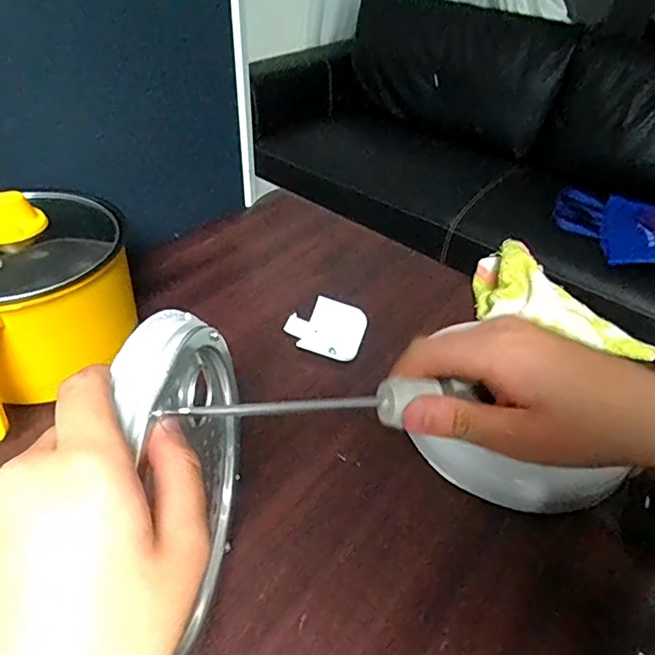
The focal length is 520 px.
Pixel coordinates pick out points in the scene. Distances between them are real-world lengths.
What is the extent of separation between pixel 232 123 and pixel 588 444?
59.8 centimetres

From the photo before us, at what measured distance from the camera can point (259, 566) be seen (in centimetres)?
36.7

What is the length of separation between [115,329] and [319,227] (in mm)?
323

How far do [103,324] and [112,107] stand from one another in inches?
10.59

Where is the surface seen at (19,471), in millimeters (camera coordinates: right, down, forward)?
(-96, 45, 163)

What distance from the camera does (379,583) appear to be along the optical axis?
36.3 centimetres

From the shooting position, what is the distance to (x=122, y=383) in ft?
0.711

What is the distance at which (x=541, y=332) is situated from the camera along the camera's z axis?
0.777ft

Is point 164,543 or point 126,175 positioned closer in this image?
point 164,543

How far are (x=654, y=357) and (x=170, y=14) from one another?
0.639 m

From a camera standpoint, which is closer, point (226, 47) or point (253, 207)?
point (226, 47)

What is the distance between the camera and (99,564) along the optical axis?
6.29 inches

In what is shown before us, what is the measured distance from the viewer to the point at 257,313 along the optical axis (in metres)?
0.583

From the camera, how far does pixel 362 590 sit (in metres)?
0.359

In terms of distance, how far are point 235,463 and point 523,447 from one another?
0.213m

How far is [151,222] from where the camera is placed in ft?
2.136

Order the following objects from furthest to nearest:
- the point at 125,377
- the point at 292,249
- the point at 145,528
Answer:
the point at 292,249 → the point at 125,377 → the point at 145,528

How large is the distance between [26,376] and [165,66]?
38.4 cm

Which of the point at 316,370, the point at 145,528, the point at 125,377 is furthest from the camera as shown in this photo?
the point at 316,370

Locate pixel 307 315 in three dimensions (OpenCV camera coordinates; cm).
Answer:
(-2.2, -1.3, 56.4)

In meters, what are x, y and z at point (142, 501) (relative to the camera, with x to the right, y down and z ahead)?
(-0.062, 0.058, 0.174)

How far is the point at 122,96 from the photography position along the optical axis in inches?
23.21

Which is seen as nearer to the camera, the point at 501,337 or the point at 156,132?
the point at 501,337
